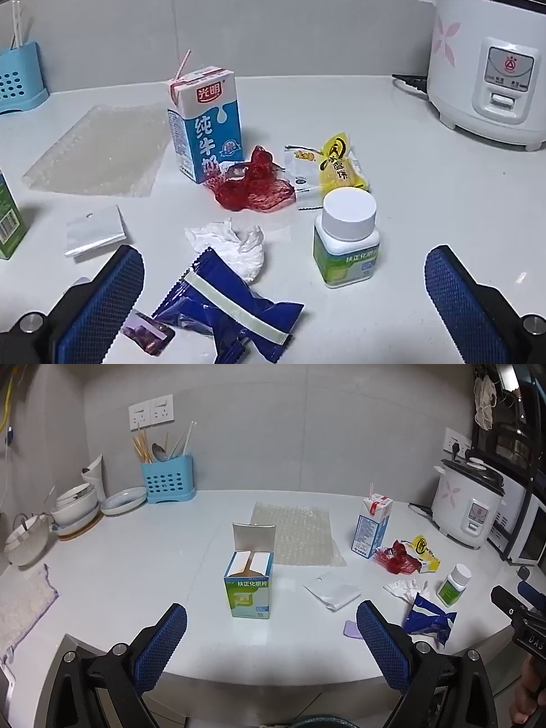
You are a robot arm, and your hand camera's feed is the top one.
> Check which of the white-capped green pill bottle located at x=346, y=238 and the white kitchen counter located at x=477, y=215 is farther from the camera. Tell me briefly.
Farther: the white kitchen counter
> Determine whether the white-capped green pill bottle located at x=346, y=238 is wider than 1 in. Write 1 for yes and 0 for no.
1
